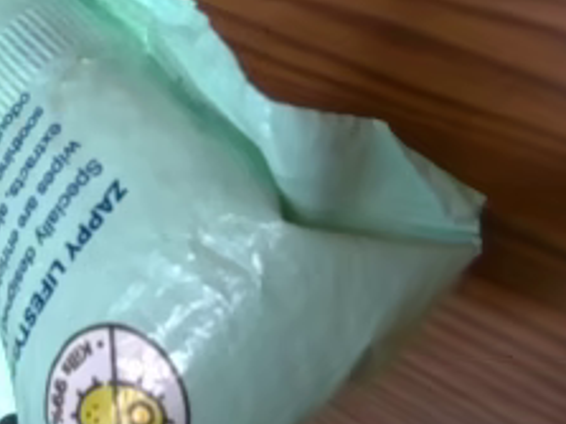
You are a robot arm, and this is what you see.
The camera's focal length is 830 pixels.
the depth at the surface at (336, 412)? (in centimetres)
20.9 centimetres
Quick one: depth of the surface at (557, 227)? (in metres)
0.180 metres
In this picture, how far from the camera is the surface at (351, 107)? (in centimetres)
19.9 centimetres
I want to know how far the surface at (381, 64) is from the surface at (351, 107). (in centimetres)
1.2 centimetres
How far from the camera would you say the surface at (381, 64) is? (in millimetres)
195 millimetres
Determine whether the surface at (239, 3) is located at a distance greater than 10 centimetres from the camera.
Yes
